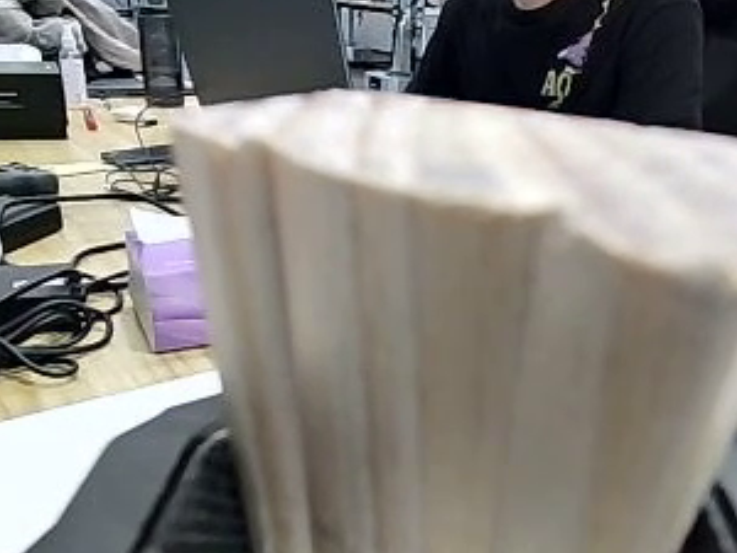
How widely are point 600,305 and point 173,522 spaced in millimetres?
41

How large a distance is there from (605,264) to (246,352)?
3.4 cm

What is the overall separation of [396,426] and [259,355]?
14 millimetres

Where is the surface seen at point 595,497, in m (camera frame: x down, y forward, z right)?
(0.018, 0.057, 0.018)

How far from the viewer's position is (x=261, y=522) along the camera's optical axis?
0.077m

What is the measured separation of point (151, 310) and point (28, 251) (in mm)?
302

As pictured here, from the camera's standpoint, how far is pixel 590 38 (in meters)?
1.047

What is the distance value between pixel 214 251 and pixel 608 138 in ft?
0.119

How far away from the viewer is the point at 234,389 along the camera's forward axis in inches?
2.82

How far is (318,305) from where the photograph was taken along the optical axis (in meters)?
0.062

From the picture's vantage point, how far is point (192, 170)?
0.064m

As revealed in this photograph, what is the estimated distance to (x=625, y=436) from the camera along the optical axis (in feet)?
0.176

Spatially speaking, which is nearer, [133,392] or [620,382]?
[620,382]

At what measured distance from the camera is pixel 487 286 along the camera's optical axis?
5.4 centimetres

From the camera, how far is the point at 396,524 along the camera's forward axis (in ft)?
0.217

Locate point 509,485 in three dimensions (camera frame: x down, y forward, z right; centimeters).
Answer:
(1.7, 5.9, 1.2)

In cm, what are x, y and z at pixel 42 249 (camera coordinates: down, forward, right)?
(-2.2, 77.9, -31.4)

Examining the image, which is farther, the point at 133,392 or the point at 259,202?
the point at 133,392

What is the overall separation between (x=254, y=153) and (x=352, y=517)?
0.034m

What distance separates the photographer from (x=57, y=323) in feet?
1.920
